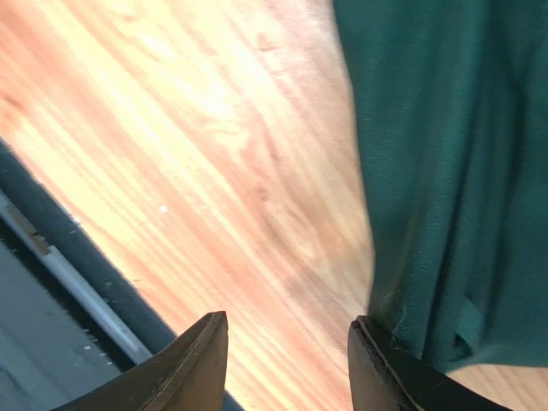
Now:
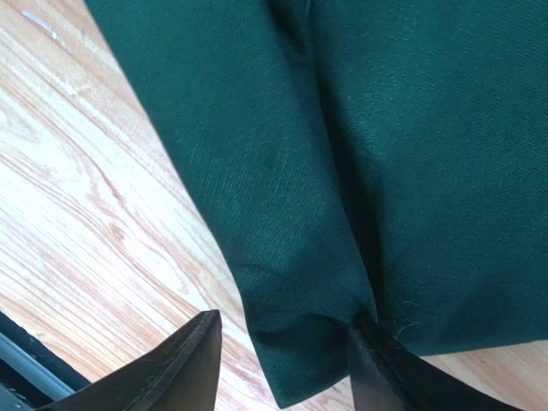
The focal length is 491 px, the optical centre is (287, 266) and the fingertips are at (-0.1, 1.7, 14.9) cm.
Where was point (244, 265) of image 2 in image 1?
[388, 251]
